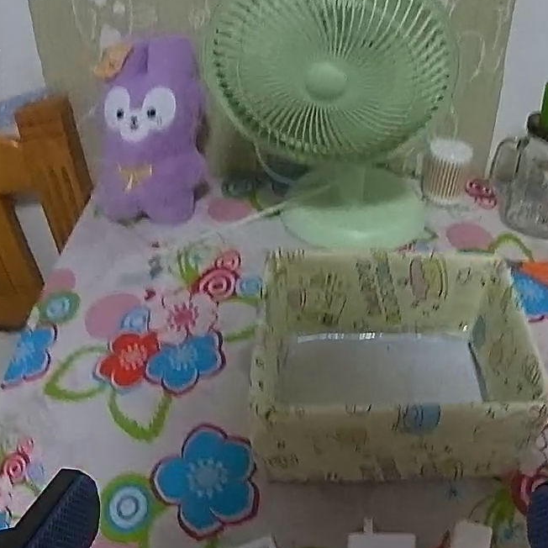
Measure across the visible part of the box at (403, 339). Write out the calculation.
Real size ≈ 17.8 cm
Edges: (403, 252), (403, 479)
Apparent size = 479 − 252 = 227 px
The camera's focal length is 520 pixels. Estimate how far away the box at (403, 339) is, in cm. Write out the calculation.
Depth = focal length × real size / apparent size = 520 × 17.8 / 227 = 40.8 cm
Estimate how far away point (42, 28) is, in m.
0.50
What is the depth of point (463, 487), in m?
0.37
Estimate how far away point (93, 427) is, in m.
0.41
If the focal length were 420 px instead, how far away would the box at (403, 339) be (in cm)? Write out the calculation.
Depth = focal length × real size / apparent size = 420 × 17.8 / 227 = 32.9 cm
